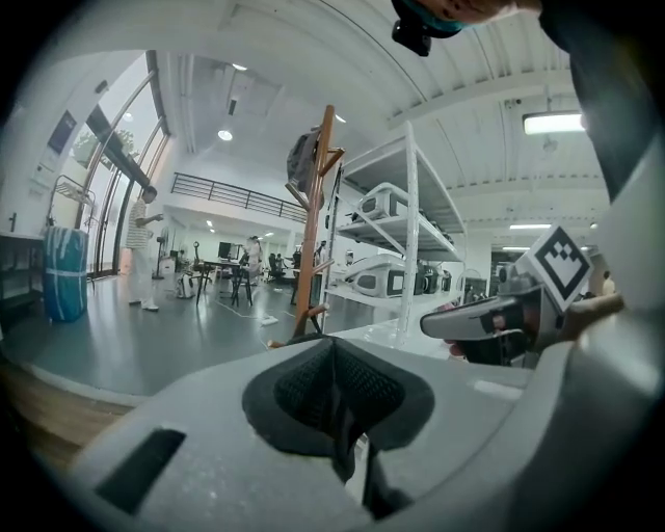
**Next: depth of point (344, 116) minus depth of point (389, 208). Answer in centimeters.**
about 59cm

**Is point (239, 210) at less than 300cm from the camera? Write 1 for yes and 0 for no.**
0

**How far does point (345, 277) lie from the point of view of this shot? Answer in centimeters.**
about 105cm

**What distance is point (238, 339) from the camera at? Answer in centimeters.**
about 142cm

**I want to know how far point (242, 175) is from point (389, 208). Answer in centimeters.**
about 640cm

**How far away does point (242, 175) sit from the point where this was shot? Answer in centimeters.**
about 503cm

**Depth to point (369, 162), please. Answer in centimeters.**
about 91cm

